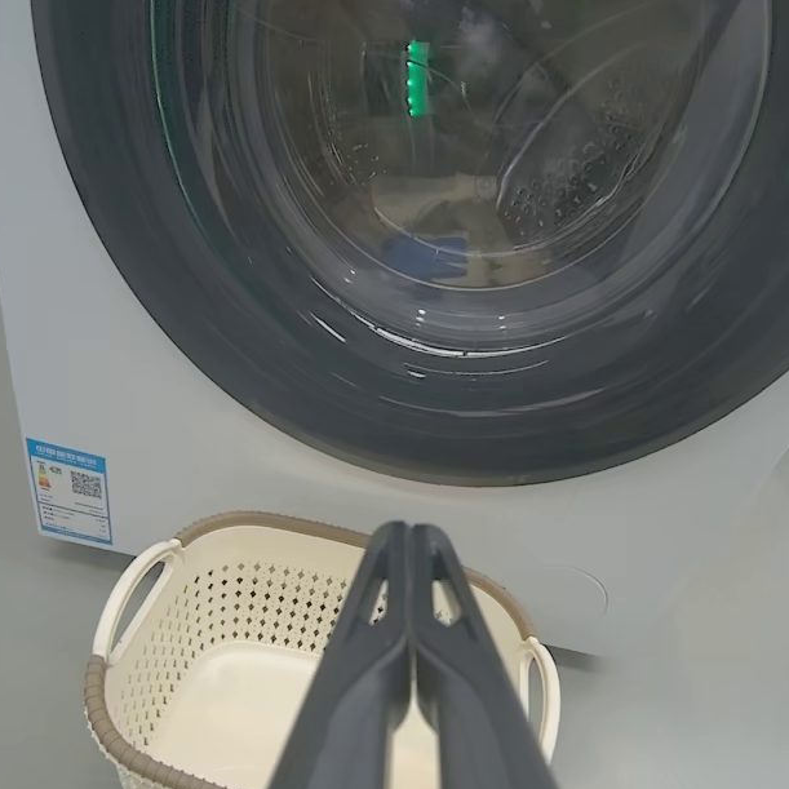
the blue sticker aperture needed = 6.2 centimetres
